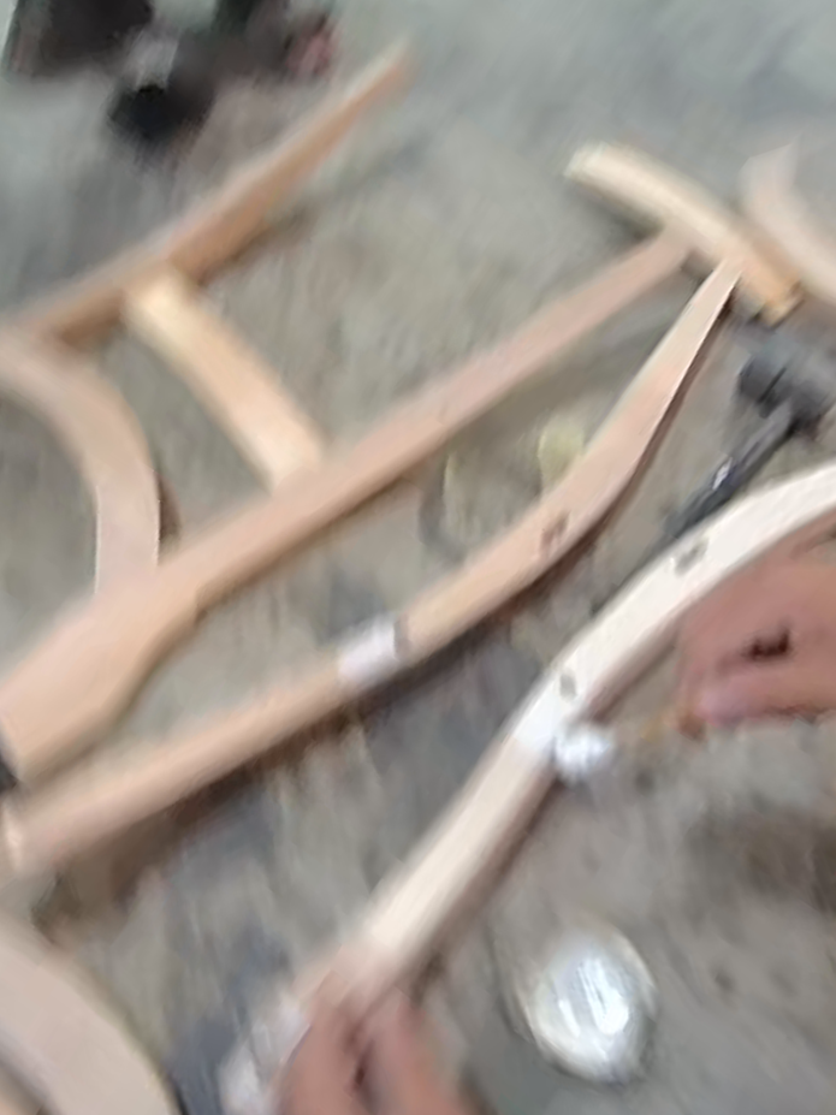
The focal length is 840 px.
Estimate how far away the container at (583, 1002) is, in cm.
54.0
